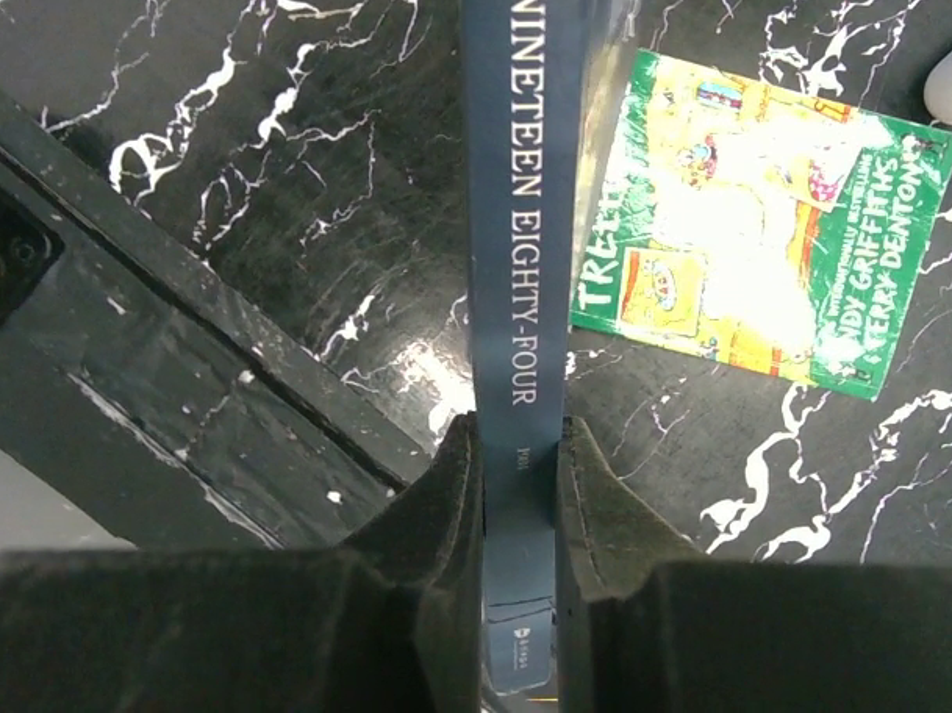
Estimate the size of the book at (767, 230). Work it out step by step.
True size: about 15.6 cm
Endpoints: (603, 186), (917, 270)
Size in pixels = sqrt((917 - 603)^2 + (270 - 186)^2) = 325 px
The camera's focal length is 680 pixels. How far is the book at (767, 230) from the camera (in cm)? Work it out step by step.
Distance from the camera = focal length * true size / size in pixels = 680 * 15.6 / 325 = 32.6 cm
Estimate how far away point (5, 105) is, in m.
0.337
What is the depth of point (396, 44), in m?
0.334
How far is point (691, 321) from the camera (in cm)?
32.5
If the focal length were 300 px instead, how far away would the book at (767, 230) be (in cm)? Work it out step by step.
Distance from the camera = focal length * true size / size in pixels = 300 * 15.6 / 325 = 14.4 cm
